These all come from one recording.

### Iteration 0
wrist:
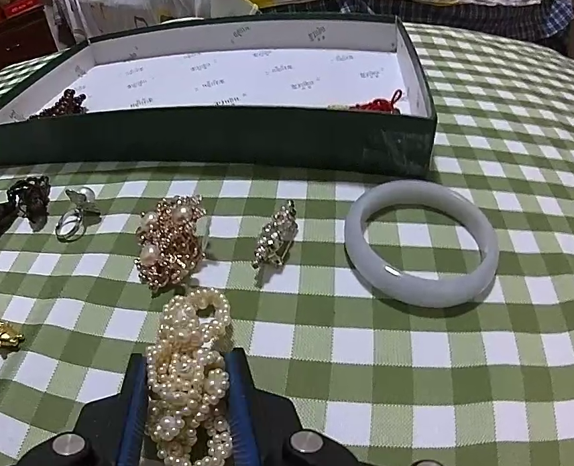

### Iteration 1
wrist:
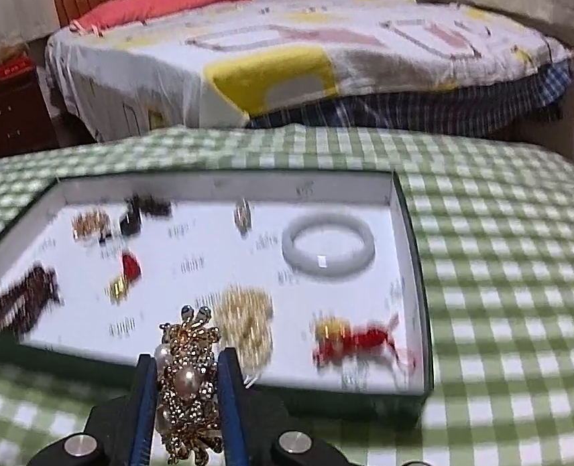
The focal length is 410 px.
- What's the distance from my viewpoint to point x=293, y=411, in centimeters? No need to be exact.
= 19
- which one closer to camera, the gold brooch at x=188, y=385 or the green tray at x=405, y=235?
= gold brooch
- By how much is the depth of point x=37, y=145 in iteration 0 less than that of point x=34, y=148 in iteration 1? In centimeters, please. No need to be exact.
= 165
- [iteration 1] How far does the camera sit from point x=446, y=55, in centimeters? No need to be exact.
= 82
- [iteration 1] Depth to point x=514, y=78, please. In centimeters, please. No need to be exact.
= 95
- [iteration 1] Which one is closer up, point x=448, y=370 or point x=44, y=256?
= point x=448, y=370
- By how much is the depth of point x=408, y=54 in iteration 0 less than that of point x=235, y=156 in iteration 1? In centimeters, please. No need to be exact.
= 14
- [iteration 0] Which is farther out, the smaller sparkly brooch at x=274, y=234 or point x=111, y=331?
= smaller sparkly brooch at x=274, y=234
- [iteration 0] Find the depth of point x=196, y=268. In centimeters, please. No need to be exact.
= 16
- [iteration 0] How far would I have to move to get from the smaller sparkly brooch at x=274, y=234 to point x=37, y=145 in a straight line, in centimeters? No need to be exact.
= 18
